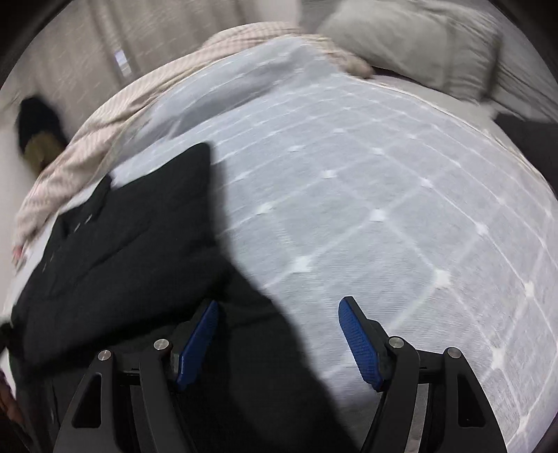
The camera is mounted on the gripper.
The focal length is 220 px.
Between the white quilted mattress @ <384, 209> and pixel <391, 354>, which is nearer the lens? Pixel <391, 354>, by the look of it.
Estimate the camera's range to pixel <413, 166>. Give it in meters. I'd estimate 0.175 m.
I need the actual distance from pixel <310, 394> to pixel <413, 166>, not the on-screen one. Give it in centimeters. approx 21.3 cm
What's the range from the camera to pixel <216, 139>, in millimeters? The depth is 333 mm.
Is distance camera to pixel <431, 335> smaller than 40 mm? no
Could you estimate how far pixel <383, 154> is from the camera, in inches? Approximately 7.7 in.
